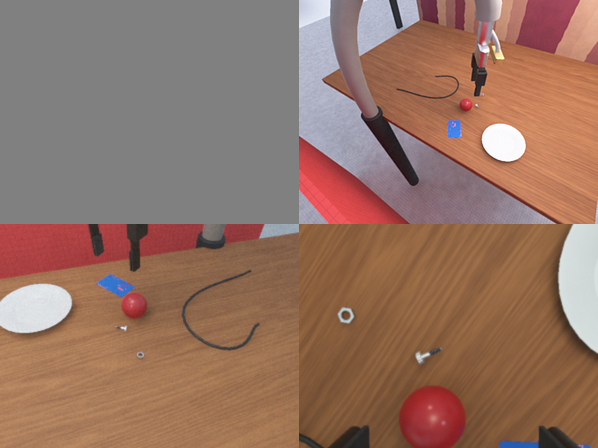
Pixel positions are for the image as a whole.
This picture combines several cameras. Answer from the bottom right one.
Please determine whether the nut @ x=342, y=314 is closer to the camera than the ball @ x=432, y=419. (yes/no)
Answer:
No.
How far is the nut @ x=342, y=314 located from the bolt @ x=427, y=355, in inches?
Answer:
3.3 in.
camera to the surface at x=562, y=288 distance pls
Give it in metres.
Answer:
0.245 m.
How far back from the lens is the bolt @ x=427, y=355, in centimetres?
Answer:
26.0 cm.
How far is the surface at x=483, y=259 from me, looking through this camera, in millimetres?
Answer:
262 mm.
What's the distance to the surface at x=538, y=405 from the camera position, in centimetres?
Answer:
26.8 cm.
